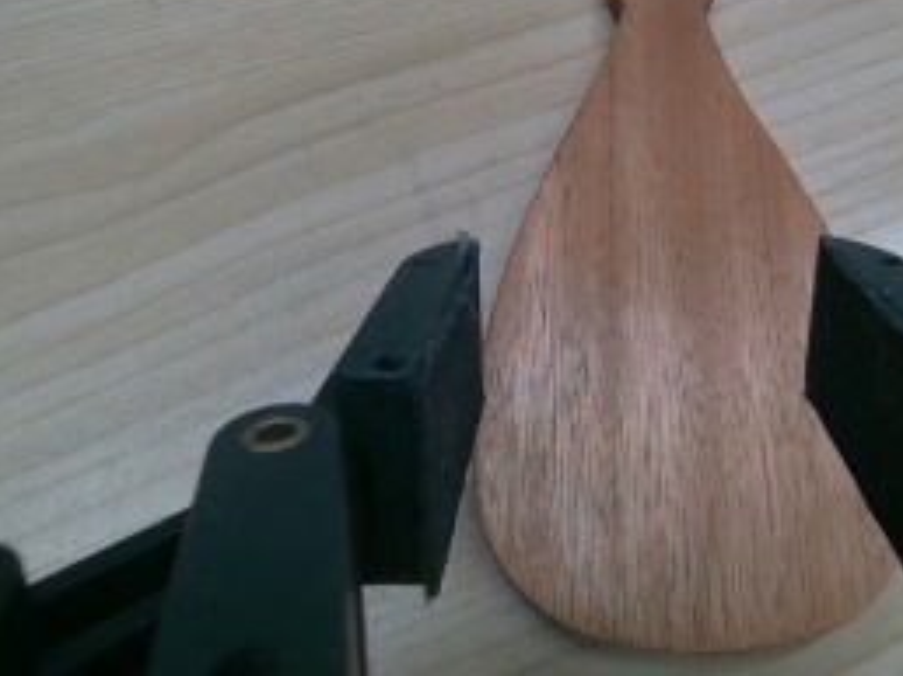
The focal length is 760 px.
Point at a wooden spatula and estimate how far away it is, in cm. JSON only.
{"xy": [684, 527], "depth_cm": 12.4}
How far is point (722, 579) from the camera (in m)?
0.121
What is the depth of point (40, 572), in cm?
12.3
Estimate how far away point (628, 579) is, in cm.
12.0
